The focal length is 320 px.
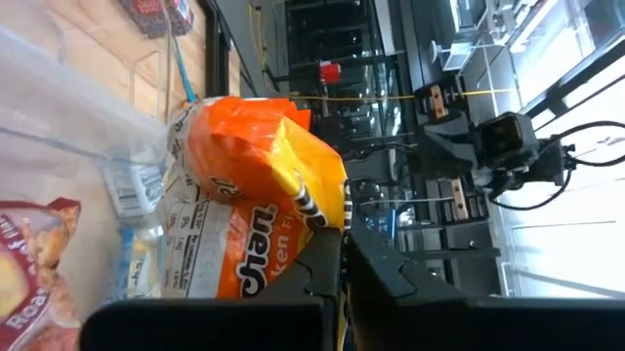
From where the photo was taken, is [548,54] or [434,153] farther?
[548,54]

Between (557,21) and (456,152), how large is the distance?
11.126 feet

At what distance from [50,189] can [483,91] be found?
4.54 metres

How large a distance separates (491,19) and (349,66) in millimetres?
2217

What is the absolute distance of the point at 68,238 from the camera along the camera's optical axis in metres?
0.24

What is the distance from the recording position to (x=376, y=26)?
519.8 centimetres

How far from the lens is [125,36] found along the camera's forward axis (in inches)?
15.94

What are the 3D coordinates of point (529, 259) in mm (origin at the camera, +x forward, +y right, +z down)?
(3343, 2299, 870)

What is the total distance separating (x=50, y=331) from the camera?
0.21 meters

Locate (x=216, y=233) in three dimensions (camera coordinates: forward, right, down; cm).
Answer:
(10.1, -3.1, 1.8)

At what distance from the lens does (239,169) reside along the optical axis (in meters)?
0.09

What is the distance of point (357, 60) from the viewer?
5.21 meters

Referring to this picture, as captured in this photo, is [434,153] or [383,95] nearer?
[434,153]

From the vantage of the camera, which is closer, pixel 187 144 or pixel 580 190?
pixel 187 144

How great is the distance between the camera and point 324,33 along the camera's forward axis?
5.42m

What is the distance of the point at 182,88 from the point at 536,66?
3.57m

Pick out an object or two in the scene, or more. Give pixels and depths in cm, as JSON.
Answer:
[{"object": "packet", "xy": [256, 190], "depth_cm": 9.7}]

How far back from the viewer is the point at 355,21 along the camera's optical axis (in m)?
5.39
